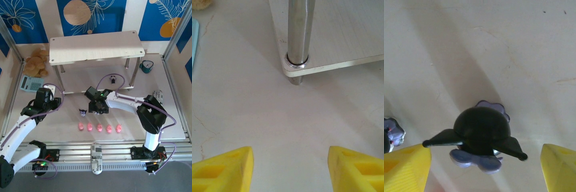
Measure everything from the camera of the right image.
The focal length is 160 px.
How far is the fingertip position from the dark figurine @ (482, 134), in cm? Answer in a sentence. The gap between the jaw tips and the dark figurine @ (482, 134) is about 1.4 centimetres.
